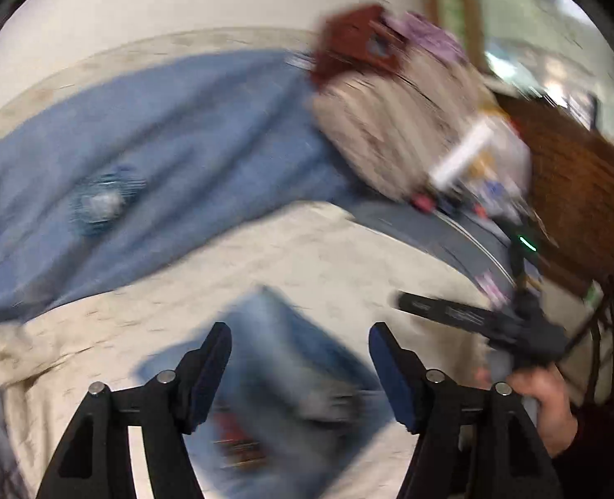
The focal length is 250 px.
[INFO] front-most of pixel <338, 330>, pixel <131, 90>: pixel <338, 330>
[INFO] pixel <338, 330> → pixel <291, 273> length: 13.2 centimetres
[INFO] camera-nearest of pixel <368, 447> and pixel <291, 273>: pixel <368, 447>
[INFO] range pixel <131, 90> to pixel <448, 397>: 65.9 centimetres
